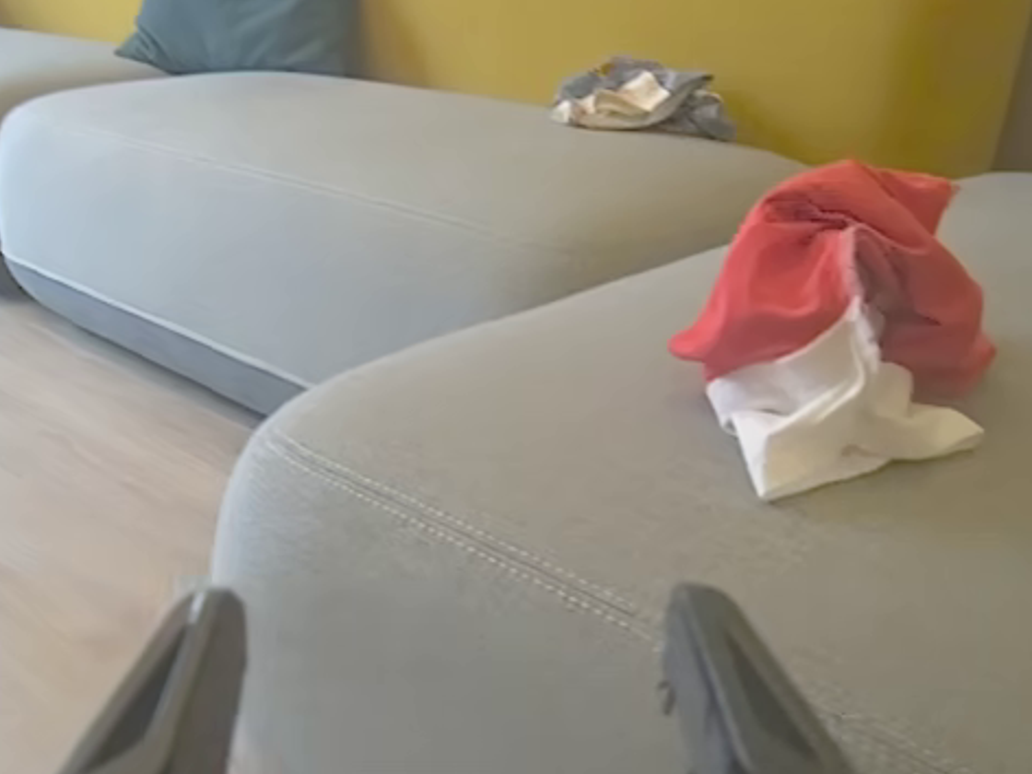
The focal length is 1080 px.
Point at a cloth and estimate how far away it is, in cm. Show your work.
Position in the image: (836, 333)
Edges: (789, 180), (867, 472)
Apparent size = √((867 - 789)² + (472 - 180)²) = 302 px
Actual size ≈ 14.1 cm
Distance = focal length · actual size / apparent size = 1080 · 14.1 / 302 = 50.4 cm
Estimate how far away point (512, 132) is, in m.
1.174
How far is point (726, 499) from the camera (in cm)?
48.5
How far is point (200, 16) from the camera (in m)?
1.669
